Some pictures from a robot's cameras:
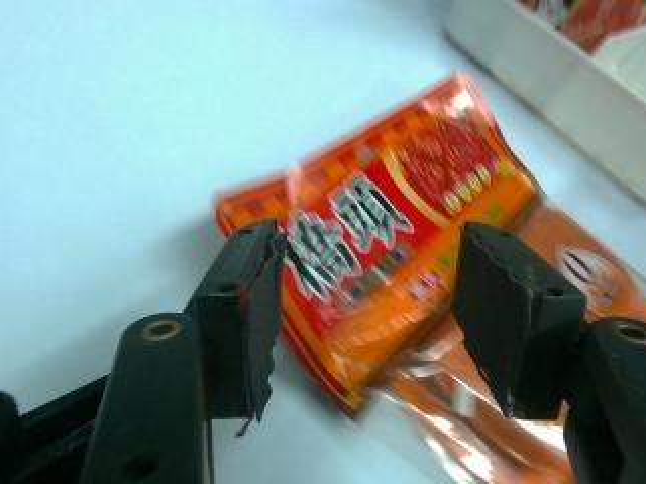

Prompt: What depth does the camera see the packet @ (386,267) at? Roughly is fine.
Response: approx. 175 mm

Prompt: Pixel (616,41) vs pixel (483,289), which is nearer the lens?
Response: pixel (483,289)

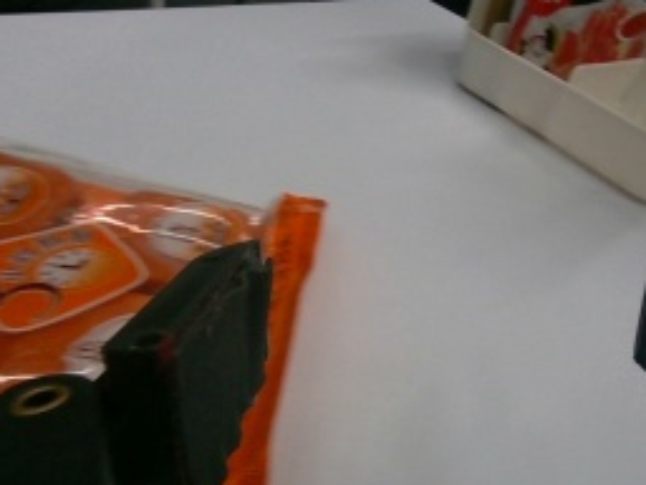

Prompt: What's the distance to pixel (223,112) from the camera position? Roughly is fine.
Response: approx. 367 mm

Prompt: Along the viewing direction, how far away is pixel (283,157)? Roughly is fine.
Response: approx. 338 mm

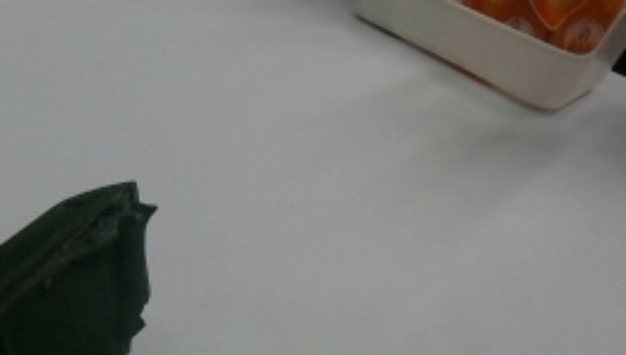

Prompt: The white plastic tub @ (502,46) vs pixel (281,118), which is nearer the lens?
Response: pixel (281,118)

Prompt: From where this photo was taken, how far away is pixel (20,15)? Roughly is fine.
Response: approx. 360 mm

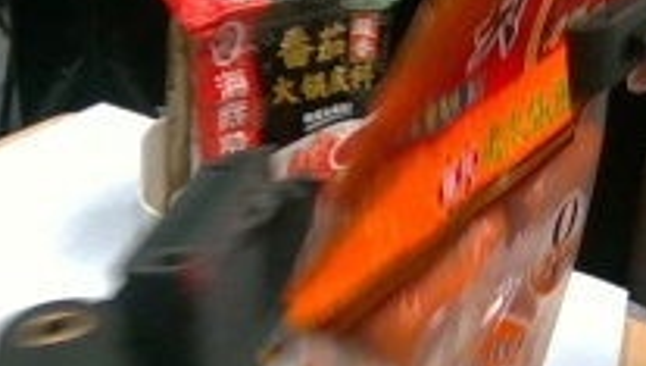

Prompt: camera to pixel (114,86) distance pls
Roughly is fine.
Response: approx. 1468 mm

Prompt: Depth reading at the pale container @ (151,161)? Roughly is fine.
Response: approx. 455 mm

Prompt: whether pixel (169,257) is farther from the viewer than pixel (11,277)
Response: no

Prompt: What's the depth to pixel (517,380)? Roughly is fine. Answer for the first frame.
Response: approx. 78 mm

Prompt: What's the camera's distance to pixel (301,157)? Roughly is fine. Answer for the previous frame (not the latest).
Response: approx. 289 mm

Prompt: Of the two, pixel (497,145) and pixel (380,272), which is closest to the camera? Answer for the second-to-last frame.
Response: pixel (380,272)

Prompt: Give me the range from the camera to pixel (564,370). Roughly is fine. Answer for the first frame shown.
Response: approx. 76 mm

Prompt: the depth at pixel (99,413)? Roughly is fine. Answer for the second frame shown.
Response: approx. 68 mm

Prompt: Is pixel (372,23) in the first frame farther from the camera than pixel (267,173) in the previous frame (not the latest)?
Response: yes

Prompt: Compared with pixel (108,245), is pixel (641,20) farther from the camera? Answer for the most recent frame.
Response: no

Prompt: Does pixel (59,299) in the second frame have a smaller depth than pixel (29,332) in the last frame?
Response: no

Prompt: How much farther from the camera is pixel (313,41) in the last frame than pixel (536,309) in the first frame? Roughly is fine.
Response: 349 mm

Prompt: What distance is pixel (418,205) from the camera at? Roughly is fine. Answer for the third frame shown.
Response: approx. 273 mm

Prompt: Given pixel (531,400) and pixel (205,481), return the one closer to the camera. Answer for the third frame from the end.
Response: pixel (205,481)

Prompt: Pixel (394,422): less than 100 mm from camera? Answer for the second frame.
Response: no

